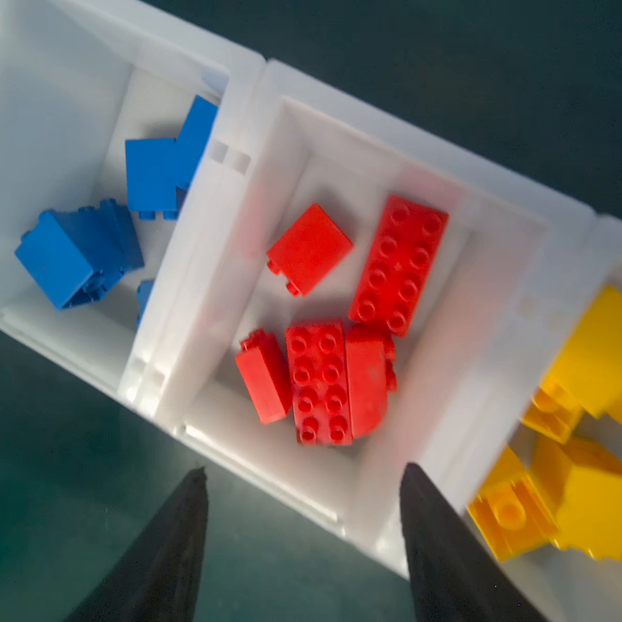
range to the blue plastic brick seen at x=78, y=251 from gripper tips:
6.1 in
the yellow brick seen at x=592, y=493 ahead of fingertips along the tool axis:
1.7 in
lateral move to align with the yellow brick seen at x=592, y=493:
right: 5.6 in
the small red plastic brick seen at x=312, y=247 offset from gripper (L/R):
right: 0.5 in
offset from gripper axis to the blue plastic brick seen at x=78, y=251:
left: 4.3 in / up: 0.9 in
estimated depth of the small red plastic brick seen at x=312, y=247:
7.4 in
